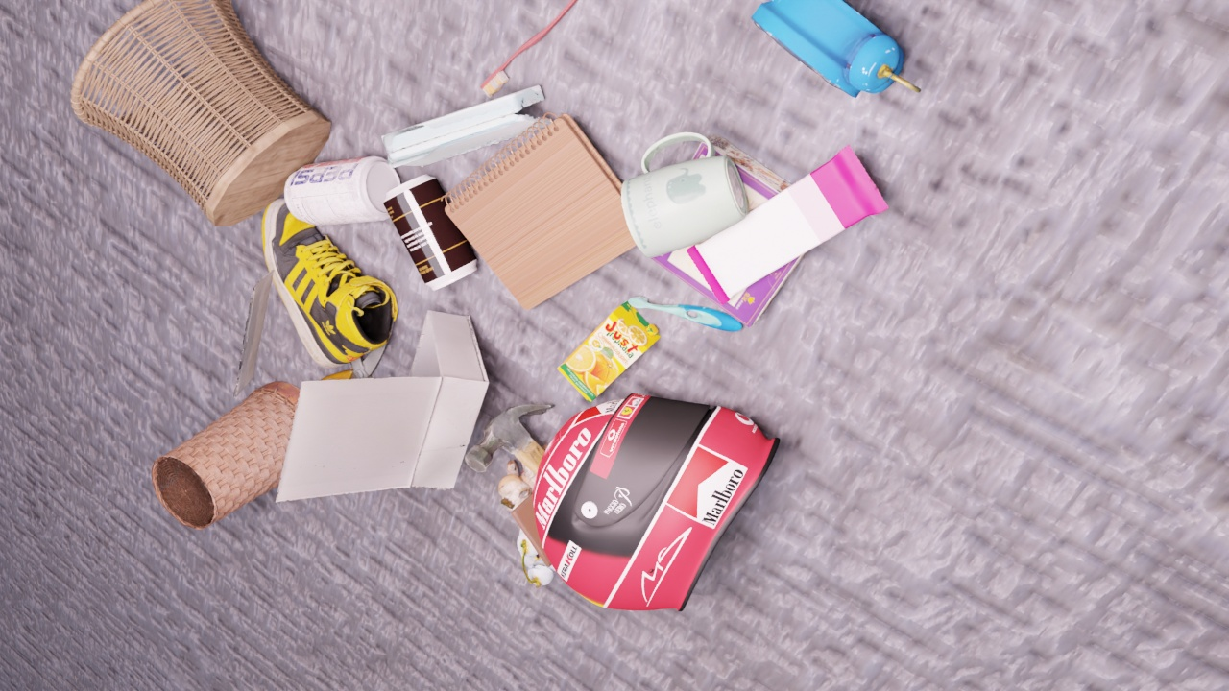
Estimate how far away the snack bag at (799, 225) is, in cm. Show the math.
Edges: (704, 280), (870, 175)
Physical size ≈ 19.1 cm
Size in the image = √((870 − 704)² + (280 − 175)²) = 196 px
Focal length ≈ 880 px
Distance from the camera = focal length × physical size / size in the image = 880 × 19.1 / 196 = 85.8 cm
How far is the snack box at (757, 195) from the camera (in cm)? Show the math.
Edges: (715, 137), (746, 327)
Physical size ≈ 20.0 cm
Size in the image = √((746 − 715)² + (327 − 137)²) = 193 px
Distance from the camera = focal length × physical size / size in the image = 880 × 20.0 / 193 = 91.2 cm
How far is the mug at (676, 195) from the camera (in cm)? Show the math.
Edges: (623, 212), (737, 168)
Physical size ≈ 11.9 cm
Size in the image = √((737 − 623)² + (212 − 168)²) = 122 px
Distance from the camera = focal length × physical size / size in the image = 880 × 11.9 / 122 = 85.8 cm
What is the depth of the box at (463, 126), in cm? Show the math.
Edges: (386, 150), (544, 98)
Physical size ≈ 18.8 cm
Size in the image = √((544 − 386)² + (150 − 98)²) = 166 px
Distance from the camera = focal length × physical size / size in the image = 880 × 18.8 / 166 = 99.7 cm
